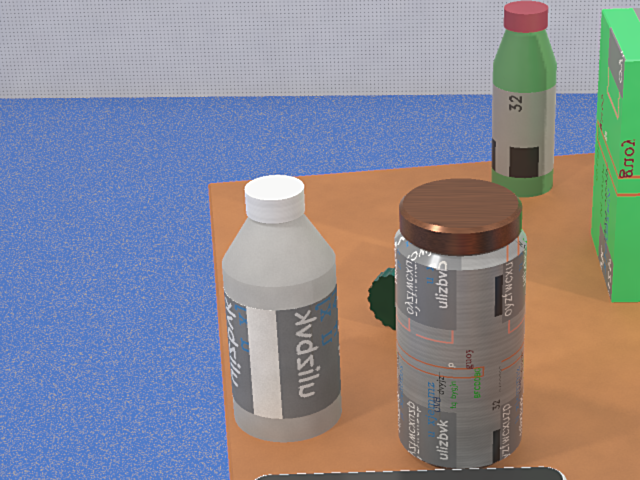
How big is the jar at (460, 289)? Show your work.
Real span ~ 14.6 cm
Edge pixels: (460, 178), (460, 468)
Span in the image = 468 - 178 = 290 px
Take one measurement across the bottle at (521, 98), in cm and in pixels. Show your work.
Real span ~ 4.3 cm
Edge pixels: (492, 98), (555, 100)
Span in the image = sqrt((555 - 492)**2 + (100 - 98)**2) = 63 px
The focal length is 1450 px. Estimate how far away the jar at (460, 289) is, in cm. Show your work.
Depth = focal length * real span / span in the image = 1450 * 14.6 / 290 = 73.0 cm
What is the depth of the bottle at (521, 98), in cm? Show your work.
Depth = focal length * real span / span in the image = 1450 * 4.3 / 63 = 99.0 cm
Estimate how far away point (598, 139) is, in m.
0.92
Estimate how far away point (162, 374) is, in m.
2.37
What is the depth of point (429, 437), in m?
0.73
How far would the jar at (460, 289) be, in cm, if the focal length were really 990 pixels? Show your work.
Depth = focal length * real span / span in the image = 990 * 14.6 / 290 = 49.8 cm
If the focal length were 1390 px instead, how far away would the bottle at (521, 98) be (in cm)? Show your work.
Depth = focal length * real span / span in the image = 1390 * 4.3 / 63 = 94.9 cm
